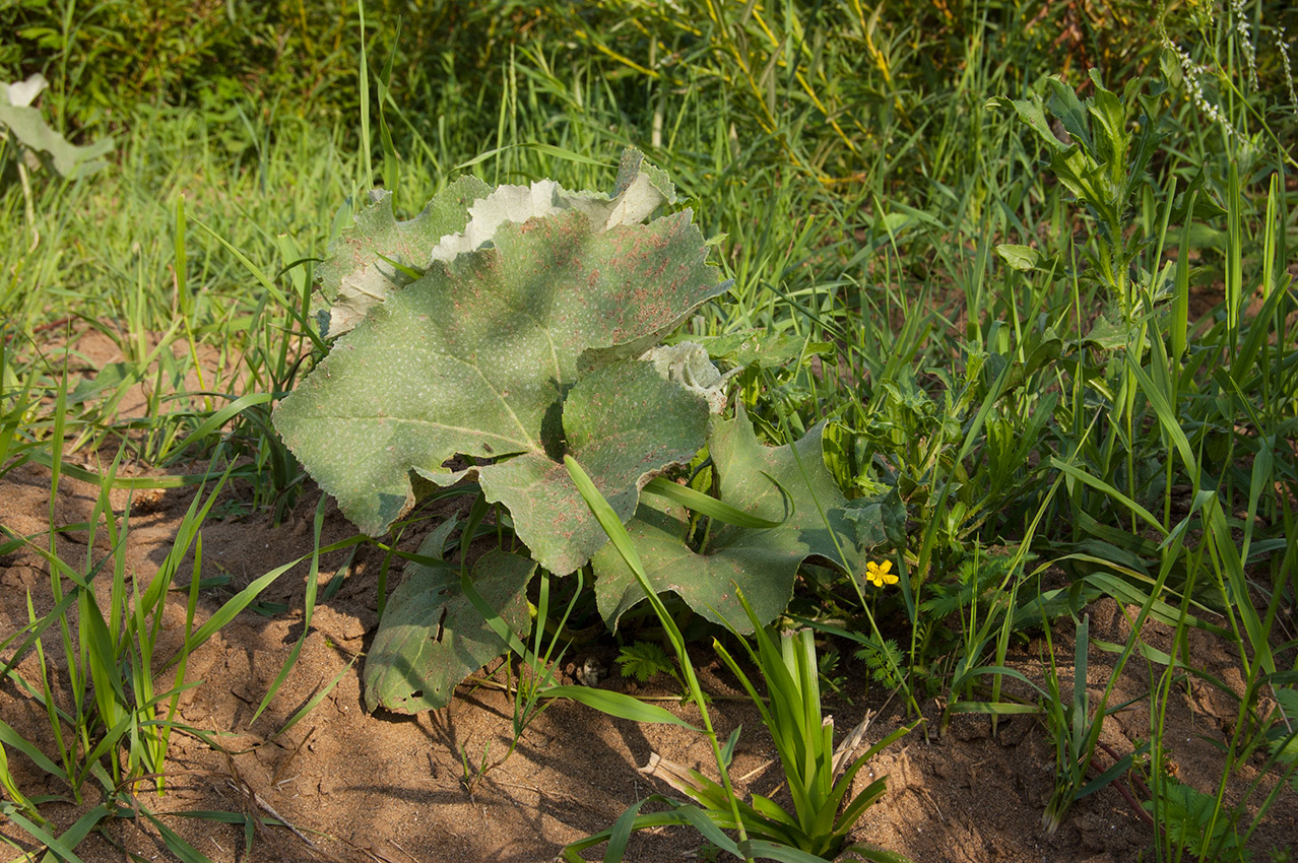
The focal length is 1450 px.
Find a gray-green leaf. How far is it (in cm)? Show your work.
Pixel: (442, 631)
Endpoints: (365, 705), (524, 556)
Size in the image = sqrt((524 - 365)^2 + (705 - 556)^2) = 218 px
True size: about 12.5 cm
Distance from the camera = focal length * true size / size in the image = 1450 * 12.5 / 218 = 83.1 cm
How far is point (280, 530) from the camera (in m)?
1.03
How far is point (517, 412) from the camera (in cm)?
83.1
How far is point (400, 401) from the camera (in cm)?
80.9
